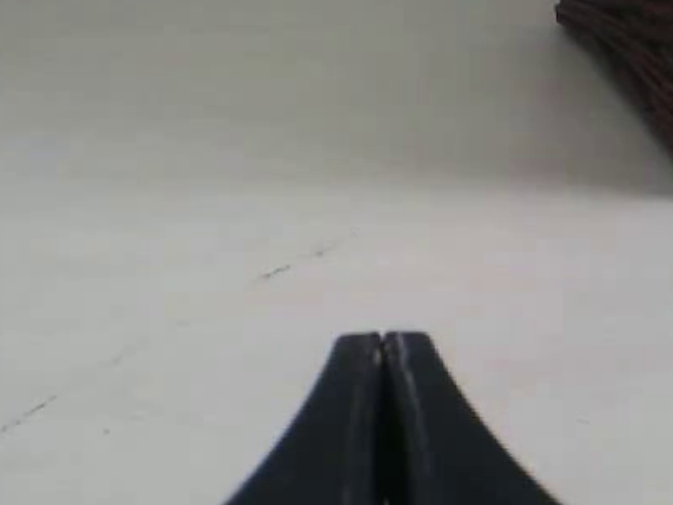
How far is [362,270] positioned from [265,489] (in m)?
0.299

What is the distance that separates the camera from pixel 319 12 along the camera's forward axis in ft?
1.940

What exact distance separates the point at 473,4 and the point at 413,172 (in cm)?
23.2

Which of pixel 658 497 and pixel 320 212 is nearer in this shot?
pixel 658 497

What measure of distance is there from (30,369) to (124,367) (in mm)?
36

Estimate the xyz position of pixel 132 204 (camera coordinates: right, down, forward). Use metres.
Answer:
(-0.102, -0.025, 0.415)

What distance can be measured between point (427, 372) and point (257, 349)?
24.3 centimetres

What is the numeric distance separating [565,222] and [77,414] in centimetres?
23.8

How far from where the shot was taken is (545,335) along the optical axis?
1.136ft

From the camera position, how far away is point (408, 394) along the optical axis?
0.097 m

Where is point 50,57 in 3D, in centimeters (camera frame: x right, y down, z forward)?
(-18.5, -12.7, 53.3)

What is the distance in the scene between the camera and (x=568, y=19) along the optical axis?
0.553 metres

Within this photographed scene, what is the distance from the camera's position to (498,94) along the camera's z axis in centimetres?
50.1

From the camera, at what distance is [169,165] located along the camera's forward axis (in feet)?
1.446

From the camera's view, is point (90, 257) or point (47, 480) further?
point (90, 257)

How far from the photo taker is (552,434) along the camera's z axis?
30.8 centimetres

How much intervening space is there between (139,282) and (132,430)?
0.081m

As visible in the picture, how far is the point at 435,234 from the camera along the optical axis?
15.63 inches

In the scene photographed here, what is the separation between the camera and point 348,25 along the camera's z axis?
57.4cm

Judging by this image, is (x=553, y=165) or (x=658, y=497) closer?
(x=658, y=497)

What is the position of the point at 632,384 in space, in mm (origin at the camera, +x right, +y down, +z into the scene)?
(116, 51, 325)

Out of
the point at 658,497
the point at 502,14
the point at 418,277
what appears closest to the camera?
the point at 658,497

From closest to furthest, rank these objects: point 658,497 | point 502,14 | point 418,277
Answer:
point 658,497, point 418,277, point 502,14
